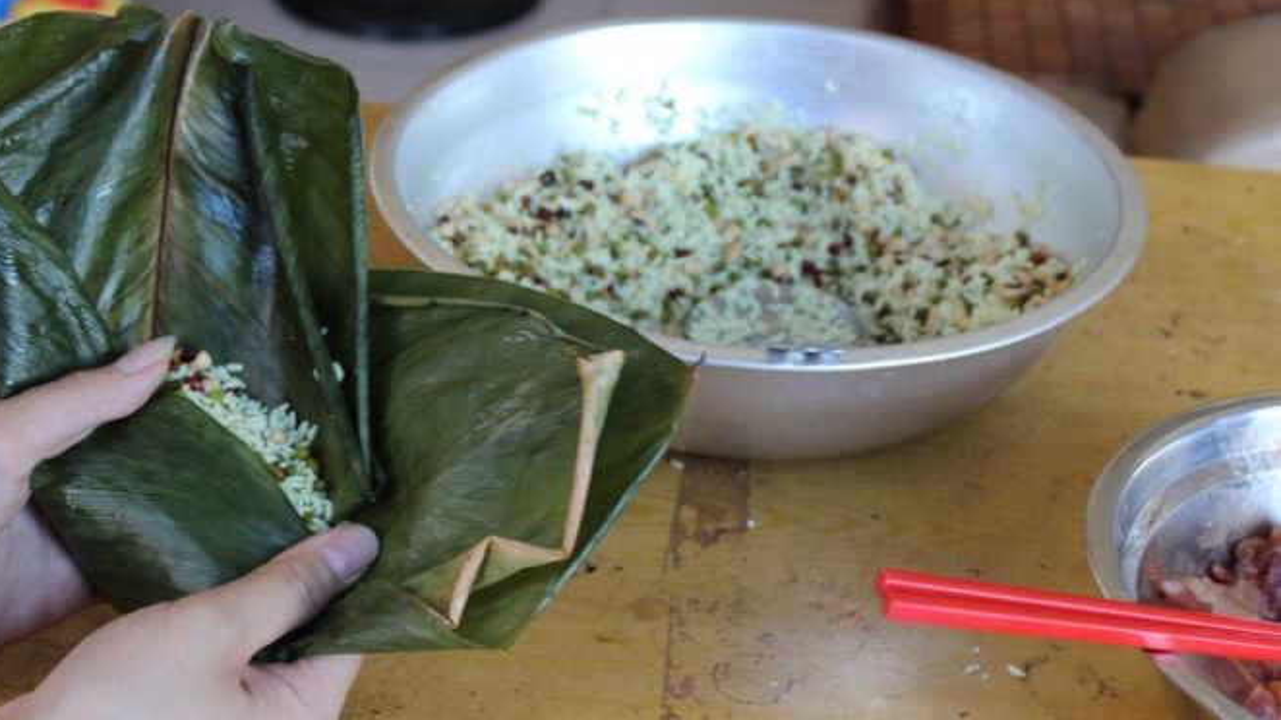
Question: Distance from camera: which is greater, the rice mixture in bowl @ (757,244) or the aluminum bowl rim @ (846,359)?
a: the rice mixture in bowl b: the aluminum bowl rim
Answer: a

Question: Distance of the bamboo leaf cone @ (281,297) from the lens?
a: 109 cm b: 187 cm
Answer: a

Question: How long does the aluminum bowl rim @ (846,359) measure from end to end?
a: 35 cm b: 19 cm c: 63 cm d: 114 cm
Answer: a

Question: How long is the metal mixing bowl @ (813,90) at its longest point?
a: 39 cm b: 66 cm
Answer: a

